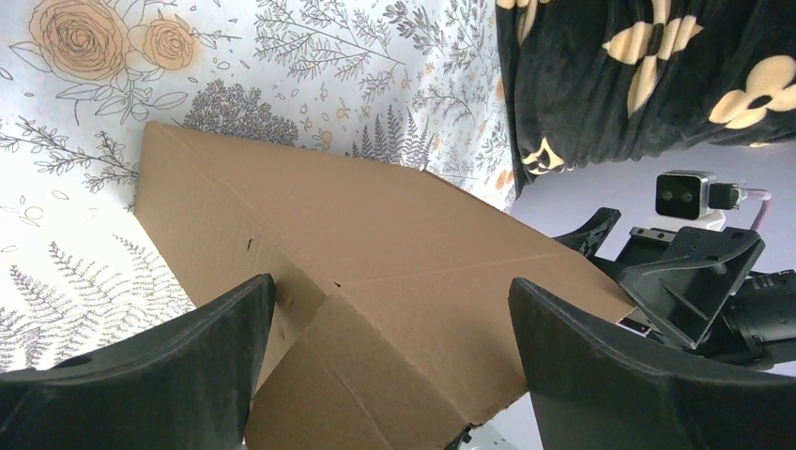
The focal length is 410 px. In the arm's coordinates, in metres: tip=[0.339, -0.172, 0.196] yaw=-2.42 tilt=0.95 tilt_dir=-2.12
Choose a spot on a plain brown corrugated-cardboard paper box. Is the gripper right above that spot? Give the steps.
Plain brown corrugated-cardboard paper box: at (393, 257)
Spot straight below the gripper: (387, 276)
Error right in the picture ≈ 0.020 m
Error up in the picture ≈ -0.011 m, after correcting for the viewing angle (in raw pixels, the point is above the landing spot)
Picture right, in the arm's axes = (cos(yaw), sin(yaw)) = (cos(-2.42), sin(-2.42)) = (-0.751, -0.661)
Picture up, in the arm's axes = (-sin(yaw), cos(yaw)) = (0.661, -0.751)
Move = error right × picture right + error up × picture up = 0.020 × (-0.751, -0.661) + (-0.011) × (0.661, -0.751) = (-0.022, -0.005) m
Goal = tip + move = (0.339, -0.172) + (-0.022, -0.005) = (0.317, -0.177) m
Length of the move = √((-0.022)² + (-0.005)²) = 0.023 m
Lined up (within 0.02 m)? 0.023 ≥ 0.02, so no
